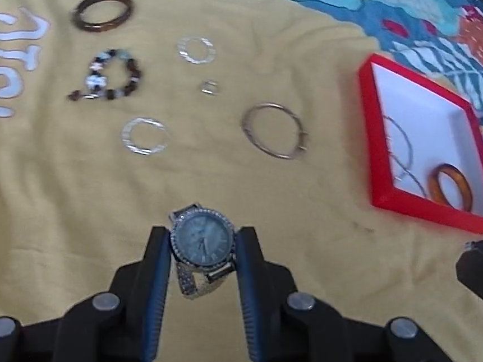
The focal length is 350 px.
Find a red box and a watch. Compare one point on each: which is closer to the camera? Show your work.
Red box: at (437, 124), depth: about 41.7 cm
Watch: at (201, 233), depth: about 11.8 cm
Depths: 11.8 < 41.7
Answer: watch
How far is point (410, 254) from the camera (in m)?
0.287
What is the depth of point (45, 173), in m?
0.256
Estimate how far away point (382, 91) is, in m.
0.421
